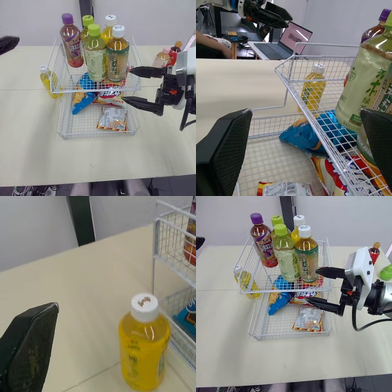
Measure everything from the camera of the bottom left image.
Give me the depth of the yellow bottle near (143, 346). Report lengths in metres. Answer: 0.242 metres.
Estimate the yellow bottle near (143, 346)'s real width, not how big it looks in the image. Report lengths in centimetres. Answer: 5.6 centimetres.
